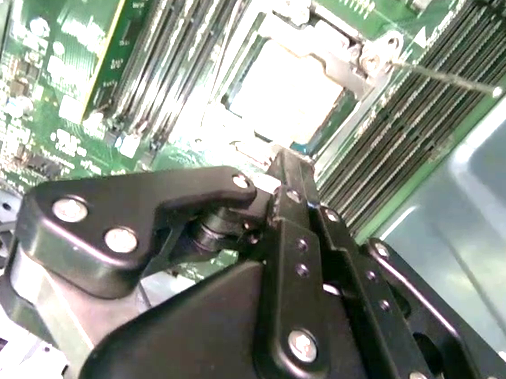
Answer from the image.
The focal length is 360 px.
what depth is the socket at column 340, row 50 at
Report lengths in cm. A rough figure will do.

16

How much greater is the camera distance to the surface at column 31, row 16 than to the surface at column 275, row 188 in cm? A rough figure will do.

4

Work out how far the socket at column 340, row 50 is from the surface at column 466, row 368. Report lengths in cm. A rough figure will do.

13

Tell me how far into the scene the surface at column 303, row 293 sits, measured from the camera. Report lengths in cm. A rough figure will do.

8

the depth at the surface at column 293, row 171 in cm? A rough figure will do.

15

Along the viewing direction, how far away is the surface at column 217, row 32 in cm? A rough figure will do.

17

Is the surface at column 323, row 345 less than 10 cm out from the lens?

Yes.

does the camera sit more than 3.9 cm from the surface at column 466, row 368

Yes.

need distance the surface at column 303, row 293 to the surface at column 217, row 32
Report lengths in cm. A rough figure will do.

14

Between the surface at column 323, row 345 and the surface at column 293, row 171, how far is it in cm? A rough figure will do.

9

